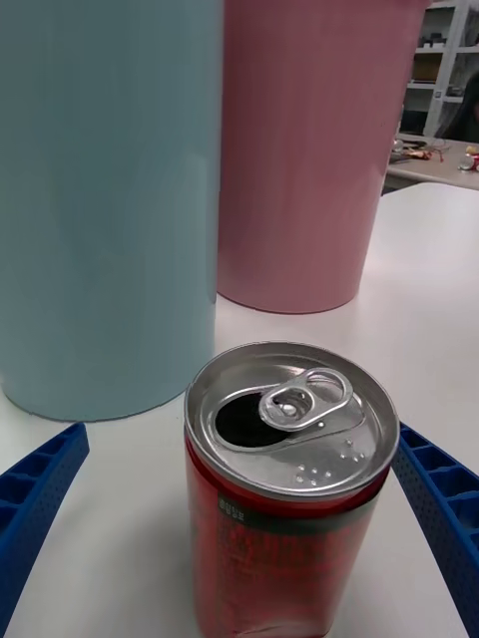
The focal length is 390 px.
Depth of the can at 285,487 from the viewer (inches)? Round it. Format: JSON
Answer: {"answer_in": 3}
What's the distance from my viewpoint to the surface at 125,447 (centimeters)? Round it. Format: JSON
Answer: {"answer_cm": 21}
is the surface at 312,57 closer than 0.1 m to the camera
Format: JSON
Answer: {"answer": false}
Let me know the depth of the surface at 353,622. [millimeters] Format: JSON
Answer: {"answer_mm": 144}
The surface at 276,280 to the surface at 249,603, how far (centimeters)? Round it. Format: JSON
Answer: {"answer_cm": 24}
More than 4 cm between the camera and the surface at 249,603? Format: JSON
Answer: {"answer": true}
